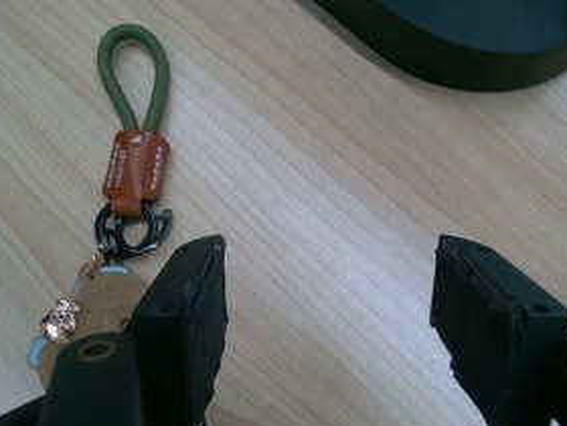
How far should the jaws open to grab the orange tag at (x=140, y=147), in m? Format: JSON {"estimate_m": 0.024}
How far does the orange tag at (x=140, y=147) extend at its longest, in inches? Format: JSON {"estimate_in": 1.6}
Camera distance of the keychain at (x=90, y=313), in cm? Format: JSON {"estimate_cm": 18.6}
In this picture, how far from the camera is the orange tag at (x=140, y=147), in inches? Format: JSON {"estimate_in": 7.8}
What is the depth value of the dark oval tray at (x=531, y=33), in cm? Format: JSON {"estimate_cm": 22.8}
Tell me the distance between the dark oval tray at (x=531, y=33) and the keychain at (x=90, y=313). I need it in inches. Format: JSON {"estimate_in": 10.1}
